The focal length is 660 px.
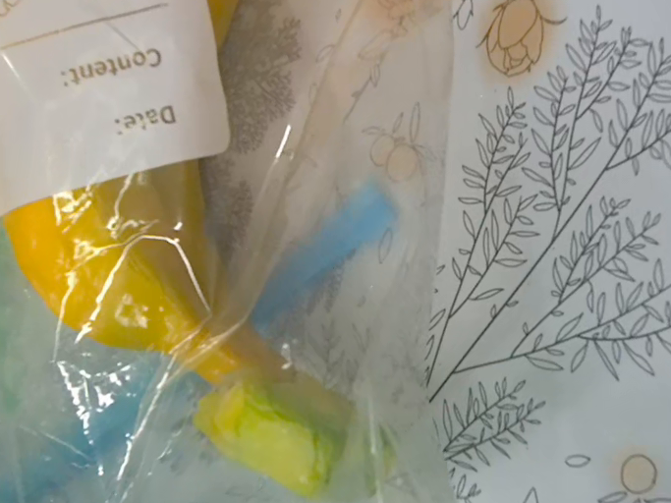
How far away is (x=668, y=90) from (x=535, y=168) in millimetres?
36

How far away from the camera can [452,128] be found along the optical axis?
0.579 ft

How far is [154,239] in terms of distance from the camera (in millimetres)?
167

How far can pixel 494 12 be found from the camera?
0.565 ft

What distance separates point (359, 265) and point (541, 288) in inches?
2.10

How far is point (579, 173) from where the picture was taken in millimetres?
155

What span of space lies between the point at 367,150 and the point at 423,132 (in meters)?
0.018

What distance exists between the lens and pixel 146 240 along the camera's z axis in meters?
0.167

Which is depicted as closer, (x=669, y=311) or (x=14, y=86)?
(x=669, y=311)

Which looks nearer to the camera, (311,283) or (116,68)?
(116,68)

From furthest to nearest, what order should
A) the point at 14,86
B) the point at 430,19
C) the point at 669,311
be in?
the point at 430,19 > the point at 14,86 > the point at 669,311

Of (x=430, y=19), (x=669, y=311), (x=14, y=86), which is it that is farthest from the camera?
(x=430, y=19)

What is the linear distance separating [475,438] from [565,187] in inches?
2.52

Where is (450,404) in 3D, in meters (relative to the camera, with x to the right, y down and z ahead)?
(0.031, 0.038, 0.170)

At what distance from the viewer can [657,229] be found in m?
0.143

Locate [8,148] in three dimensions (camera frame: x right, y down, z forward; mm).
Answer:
(-70, -21, 162)

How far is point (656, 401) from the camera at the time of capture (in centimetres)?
14.0

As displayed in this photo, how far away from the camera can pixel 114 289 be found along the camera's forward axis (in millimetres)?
168

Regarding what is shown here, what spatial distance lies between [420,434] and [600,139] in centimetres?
8.5

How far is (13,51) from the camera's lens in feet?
0.526

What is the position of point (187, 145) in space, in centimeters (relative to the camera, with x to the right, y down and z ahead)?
(-3.2, -2.2, 16.2)

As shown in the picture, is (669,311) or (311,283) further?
(311,283)

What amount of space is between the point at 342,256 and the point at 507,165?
0.175 feet
